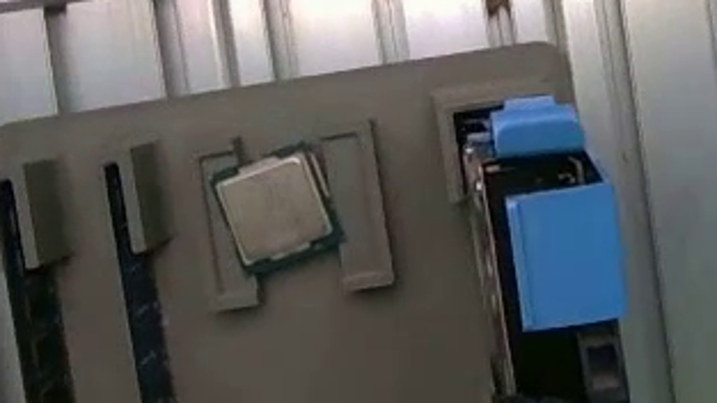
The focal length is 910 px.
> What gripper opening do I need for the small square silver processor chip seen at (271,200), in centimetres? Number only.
3.5
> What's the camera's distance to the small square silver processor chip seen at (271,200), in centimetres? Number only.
30.9
